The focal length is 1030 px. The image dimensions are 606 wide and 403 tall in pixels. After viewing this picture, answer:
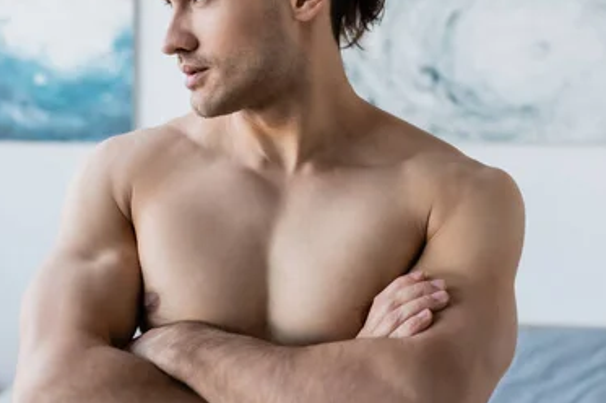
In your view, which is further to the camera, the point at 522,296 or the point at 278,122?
the point at 522,296

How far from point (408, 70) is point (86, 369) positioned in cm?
225

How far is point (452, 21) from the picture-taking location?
3213 millimetres

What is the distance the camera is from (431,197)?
47.7 inches

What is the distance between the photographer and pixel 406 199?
4.00 ft

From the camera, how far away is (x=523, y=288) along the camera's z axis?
327 centimetres

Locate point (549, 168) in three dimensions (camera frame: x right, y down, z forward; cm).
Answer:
(78, -10, 321)

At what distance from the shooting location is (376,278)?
1.22m

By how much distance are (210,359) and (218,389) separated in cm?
3

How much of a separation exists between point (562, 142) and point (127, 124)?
1416 mm

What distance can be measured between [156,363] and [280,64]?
0.36 meters

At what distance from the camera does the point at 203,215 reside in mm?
1267

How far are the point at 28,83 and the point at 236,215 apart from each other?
2.40m

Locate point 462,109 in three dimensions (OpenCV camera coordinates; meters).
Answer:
(0.50, -0.29, 3.24)

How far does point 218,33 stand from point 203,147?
232mm

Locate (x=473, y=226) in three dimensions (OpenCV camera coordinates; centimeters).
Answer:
(20, 3, 119)

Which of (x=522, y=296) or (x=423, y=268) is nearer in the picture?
(x=423, y=268)

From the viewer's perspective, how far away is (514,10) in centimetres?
316

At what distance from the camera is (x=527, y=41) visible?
3169mm

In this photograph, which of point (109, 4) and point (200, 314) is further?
point (109, 4)

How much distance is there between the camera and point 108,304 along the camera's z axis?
49.0 inches
